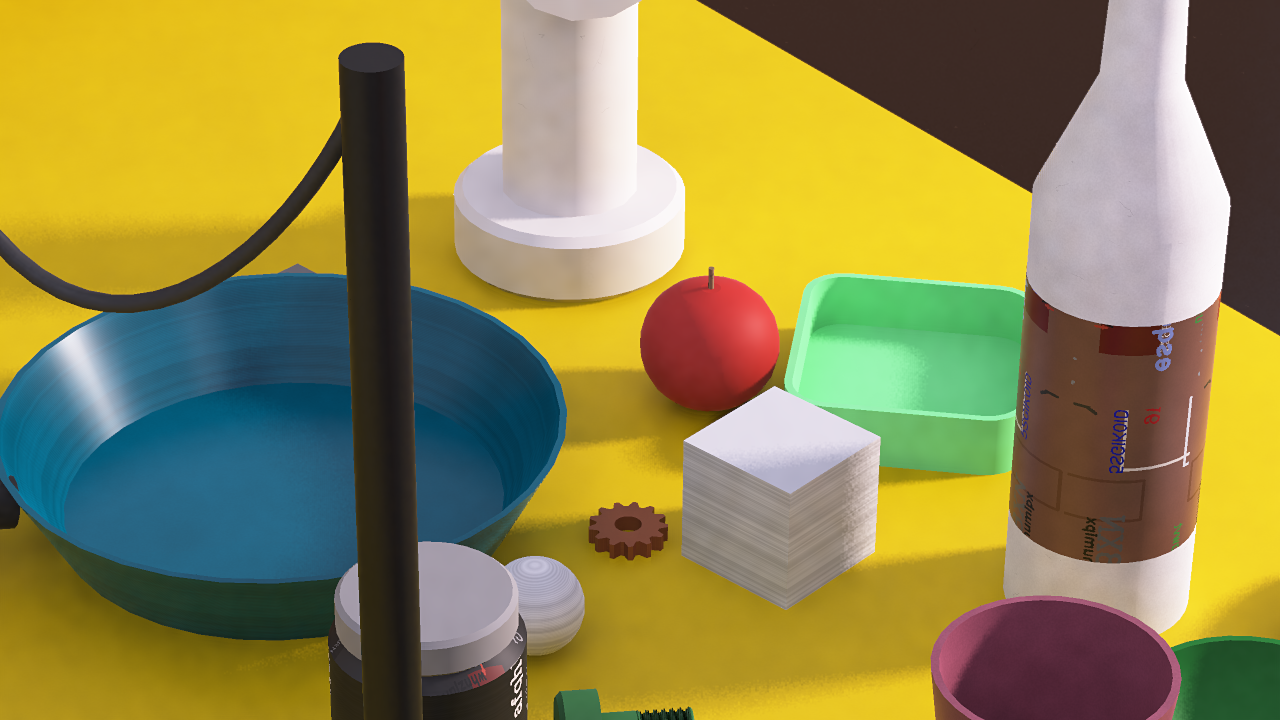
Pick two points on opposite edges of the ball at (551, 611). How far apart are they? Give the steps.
Actual size ≈ 3.7 cm
Endpoints: (538, 556), (561, 647)
Size in pixels = √((561 − 538)² + (647 − 556)²) = 94 px
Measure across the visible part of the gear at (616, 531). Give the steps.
Actual size ≈ 3.3 cm
Endpoints: (588, 531), (667, 531)
Size in pixels = 667 − 588 = 79 px
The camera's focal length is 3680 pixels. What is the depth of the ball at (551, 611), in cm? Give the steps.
Depth = focal length × actual size / size in pixels = 3680 × 3.7 / 94 = 144.9 cm
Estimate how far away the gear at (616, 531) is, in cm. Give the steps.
Depth = focal length × actual size / size in pixels = 3680 × 3.3 / 79 = 153.7 cm
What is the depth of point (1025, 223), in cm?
177.4
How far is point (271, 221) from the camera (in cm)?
113.7
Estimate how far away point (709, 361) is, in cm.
159.4
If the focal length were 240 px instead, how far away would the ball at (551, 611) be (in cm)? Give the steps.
Depth = focal length × actual size / size in pixels = 240 × 3.7 / 94 = 9.4 cm
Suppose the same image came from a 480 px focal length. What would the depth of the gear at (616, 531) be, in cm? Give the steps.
Depth = focal length × actual size / size in pixels = 480 × 3.3 / 79 = 20.1 cm
